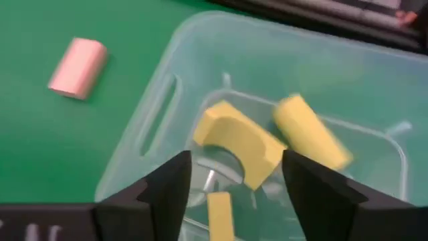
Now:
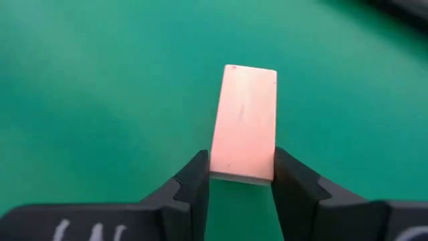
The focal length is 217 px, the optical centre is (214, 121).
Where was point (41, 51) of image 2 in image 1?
out of view
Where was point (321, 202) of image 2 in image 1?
on the gripper
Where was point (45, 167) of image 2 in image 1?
out of view
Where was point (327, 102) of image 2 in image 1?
[112, 45]
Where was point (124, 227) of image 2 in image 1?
on the gripper
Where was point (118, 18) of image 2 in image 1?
out of view
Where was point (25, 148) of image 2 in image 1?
out of view
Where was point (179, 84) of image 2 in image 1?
[22, 63]
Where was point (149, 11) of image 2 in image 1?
out of view
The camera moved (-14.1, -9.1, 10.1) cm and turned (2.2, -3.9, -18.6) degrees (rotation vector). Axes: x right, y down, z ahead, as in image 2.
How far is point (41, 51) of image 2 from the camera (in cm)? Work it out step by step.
In image 1: out of view, so can't triangulate
Estimated depth: about 16.5 cm
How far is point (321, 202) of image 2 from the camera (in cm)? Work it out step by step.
In image 1: it moves with the camera, so can't triangulate
Estimated depth: about 5.8 cm
